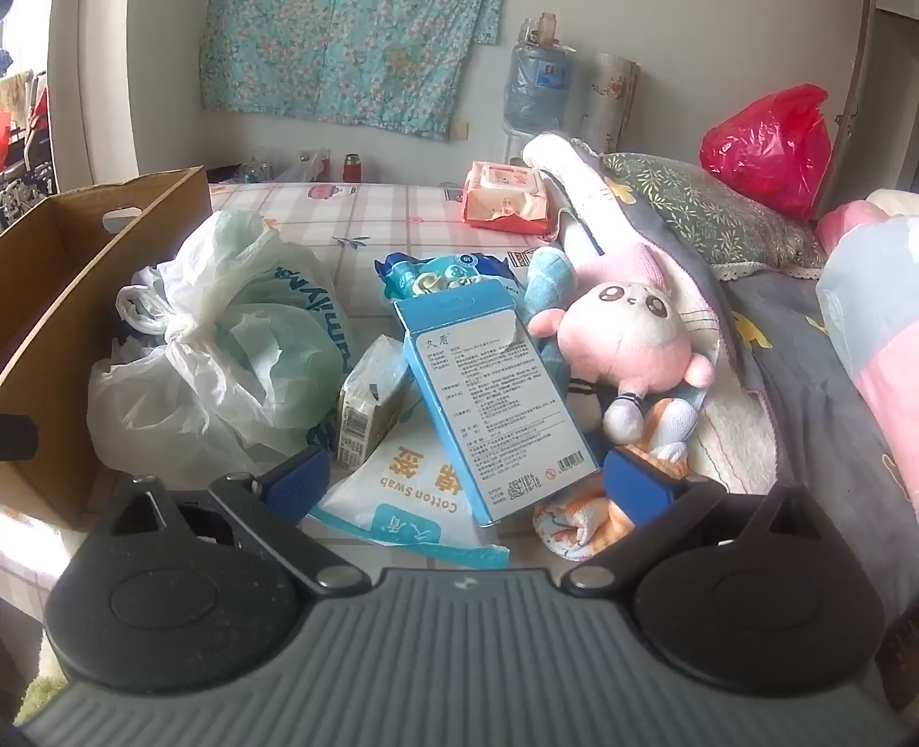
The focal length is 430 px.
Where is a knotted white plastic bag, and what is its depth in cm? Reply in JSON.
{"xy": [230, 357], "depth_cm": 22.9}
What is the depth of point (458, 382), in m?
0.227
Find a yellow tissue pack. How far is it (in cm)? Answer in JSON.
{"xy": [368, 403], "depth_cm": 21.7}
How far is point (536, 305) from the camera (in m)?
0.341
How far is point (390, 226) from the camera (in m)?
0.548
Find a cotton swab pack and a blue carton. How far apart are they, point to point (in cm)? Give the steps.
Cotton swab pack: at (414, 506), depth ≈ 22.2 cm
Blue carton: at (489, 397), depth ≈ 22.7 cm
Offset in the image plane ≈ 7.2 cm
Depth offset = 22.7 − 22.2 = 0.5 cm
Total distance = √(offset in the image plane² + depth offset²) = √(7.2² + 0.5²) = 7.2 cm
